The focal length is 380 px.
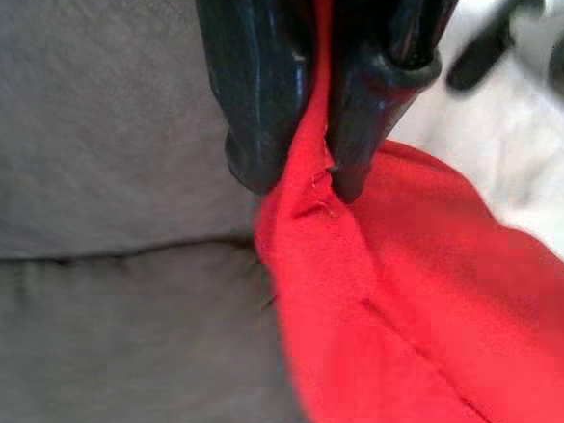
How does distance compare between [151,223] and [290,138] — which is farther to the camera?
[151,223]

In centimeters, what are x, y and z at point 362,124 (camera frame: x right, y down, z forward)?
(1.3, -1.4, 6.2)

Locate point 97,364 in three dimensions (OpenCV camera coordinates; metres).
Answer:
(-0.161, 0.134, 0.335)

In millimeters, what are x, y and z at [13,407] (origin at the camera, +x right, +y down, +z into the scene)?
(-242, 176, 348)

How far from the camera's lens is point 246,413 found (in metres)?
0.327

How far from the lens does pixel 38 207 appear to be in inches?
14.39

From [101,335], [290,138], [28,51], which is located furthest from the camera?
[101,335]

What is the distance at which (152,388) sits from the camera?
32.8cm

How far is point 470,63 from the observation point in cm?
63.3

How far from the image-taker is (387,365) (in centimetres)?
10.6

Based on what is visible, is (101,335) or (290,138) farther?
(101,335)

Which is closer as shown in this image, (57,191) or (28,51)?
(28,51)

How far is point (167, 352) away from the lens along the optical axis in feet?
1.079

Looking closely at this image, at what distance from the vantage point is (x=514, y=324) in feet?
0.314

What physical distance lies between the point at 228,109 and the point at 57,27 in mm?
301

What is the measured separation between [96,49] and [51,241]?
200 millimetres

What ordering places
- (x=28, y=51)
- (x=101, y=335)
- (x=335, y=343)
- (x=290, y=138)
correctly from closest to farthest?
(x=290, y=138), (x=335, y=343), (x=28, y=51), (x=101, y=335)

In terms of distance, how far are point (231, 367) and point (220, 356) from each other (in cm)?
1.3

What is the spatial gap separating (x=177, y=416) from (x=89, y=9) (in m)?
0.333

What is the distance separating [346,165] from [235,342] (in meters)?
0.288

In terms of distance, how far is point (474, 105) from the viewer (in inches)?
26.87

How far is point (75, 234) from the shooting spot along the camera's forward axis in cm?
38.3

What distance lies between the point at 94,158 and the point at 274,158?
32.0 centimetres
